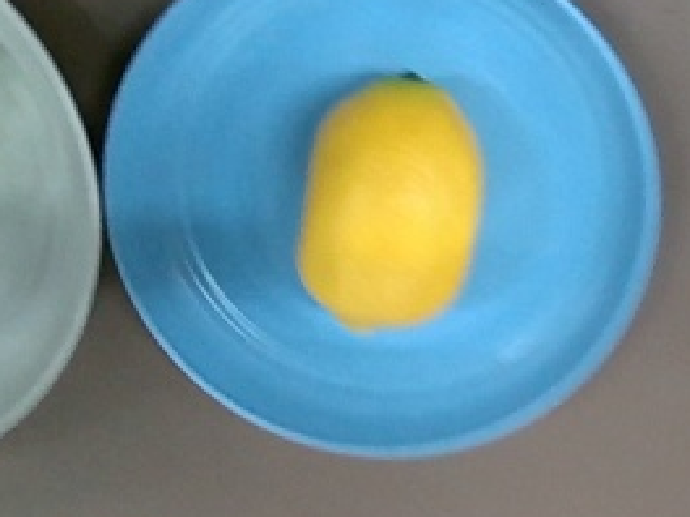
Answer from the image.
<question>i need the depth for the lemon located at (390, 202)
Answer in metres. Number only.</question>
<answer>0.33</answer>
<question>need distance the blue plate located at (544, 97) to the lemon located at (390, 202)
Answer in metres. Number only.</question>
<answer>0.08</answer>
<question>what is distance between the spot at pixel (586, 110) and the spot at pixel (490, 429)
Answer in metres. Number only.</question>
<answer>0.13</answer>
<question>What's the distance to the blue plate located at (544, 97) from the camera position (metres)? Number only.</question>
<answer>0.36</answer>
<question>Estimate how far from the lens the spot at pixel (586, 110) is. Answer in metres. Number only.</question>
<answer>0.35</answer>
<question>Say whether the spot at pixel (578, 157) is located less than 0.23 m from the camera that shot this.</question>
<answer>no</answer>
